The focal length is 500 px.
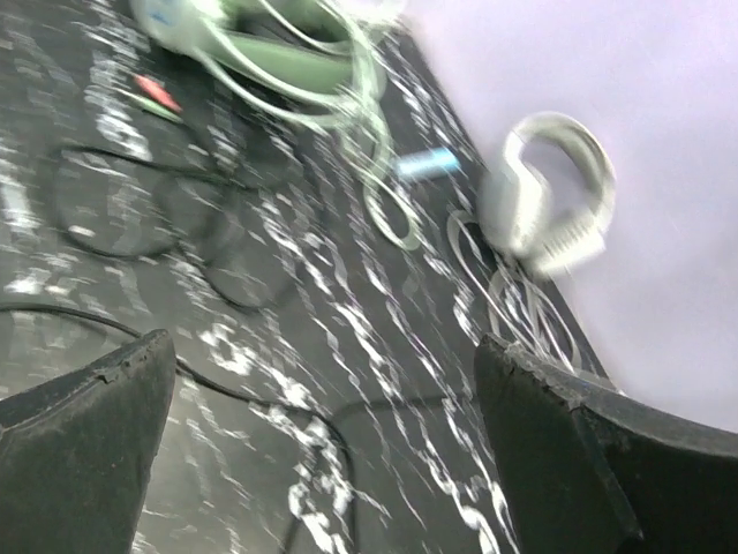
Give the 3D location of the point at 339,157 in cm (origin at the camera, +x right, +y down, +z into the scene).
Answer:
(-3.4, -13.3, 55.8)

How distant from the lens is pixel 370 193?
565mm

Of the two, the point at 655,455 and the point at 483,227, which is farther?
the point at 483,227

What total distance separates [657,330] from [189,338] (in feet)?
2.149

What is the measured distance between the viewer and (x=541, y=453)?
104 millimetres

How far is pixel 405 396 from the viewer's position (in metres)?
0.468

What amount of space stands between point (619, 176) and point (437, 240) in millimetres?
300

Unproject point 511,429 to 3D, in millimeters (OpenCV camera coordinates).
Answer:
(34, 36, 120)

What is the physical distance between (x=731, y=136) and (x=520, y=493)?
0.687 m

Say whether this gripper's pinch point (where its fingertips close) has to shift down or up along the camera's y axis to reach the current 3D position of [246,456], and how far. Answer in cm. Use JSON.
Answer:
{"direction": "down", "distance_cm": 10.8}

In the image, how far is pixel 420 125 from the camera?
0.705 meters

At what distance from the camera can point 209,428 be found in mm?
337

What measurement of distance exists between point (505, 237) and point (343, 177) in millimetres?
225

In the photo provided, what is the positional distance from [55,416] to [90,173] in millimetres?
336

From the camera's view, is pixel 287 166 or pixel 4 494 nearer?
pixel 4 494

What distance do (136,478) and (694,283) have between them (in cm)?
75.1

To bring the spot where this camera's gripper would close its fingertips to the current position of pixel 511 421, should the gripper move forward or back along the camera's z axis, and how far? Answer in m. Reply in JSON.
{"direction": "back", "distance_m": 0.028}

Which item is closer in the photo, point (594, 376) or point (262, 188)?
point (262, 188)

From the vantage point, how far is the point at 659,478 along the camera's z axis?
68 millimetres

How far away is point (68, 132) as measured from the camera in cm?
36.1

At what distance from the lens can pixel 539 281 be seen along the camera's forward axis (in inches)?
28.40

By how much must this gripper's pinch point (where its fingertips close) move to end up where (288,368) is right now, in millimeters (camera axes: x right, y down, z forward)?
(-51, 55, 250)

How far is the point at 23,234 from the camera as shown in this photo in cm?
31.0

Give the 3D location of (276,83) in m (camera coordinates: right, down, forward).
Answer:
(-0.079, -0.164, 0.420)

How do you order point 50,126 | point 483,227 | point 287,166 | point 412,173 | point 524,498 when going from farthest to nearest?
point 483,227
point 412,173
point 287,166
point 50,126
point 524,498

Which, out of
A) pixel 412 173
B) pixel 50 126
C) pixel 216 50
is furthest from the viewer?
pixel 412 173

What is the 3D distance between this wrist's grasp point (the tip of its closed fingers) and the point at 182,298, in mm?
250
